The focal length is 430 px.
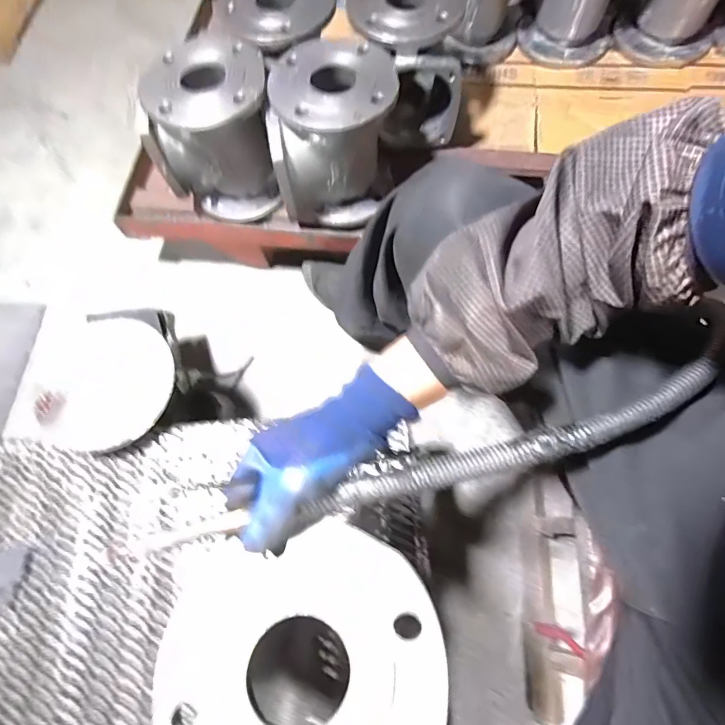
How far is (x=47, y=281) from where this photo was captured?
2.854 ft

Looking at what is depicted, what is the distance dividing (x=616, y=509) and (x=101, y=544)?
53.7 centimetres

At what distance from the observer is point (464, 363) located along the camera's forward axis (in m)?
0.280

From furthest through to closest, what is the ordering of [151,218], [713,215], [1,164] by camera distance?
1. [1,164]
2. [151,218]
3. [713,215]

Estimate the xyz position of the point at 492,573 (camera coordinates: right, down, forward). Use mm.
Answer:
(194, 315, 636)

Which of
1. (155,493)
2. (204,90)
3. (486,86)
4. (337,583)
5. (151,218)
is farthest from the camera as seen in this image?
(486,86)

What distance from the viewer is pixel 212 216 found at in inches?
29.88

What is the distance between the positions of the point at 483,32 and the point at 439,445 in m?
0.816

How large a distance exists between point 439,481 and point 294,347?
529 millimetres

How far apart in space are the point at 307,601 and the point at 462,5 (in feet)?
3.315

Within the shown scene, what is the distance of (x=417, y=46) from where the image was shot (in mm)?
633

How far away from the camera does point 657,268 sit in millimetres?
223

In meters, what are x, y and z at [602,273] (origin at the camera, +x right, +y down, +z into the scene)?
(0.145, -0.054, 0.259)

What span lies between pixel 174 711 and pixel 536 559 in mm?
522

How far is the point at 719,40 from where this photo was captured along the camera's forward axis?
0.837 m

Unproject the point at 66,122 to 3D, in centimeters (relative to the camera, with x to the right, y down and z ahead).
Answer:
(-70.7, -57.3, 102.0)

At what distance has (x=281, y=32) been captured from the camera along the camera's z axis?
0.635 meters

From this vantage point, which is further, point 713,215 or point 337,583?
point 337,583

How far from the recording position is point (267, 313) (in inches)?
32.55

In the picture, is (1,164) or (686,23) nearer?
(686,23)

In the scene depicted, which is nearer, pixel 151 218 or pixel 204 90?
pixel 204 90

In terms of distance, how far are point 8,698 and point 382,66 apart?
0.884 metres

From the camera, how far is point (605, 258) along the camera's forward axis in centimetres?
25.5
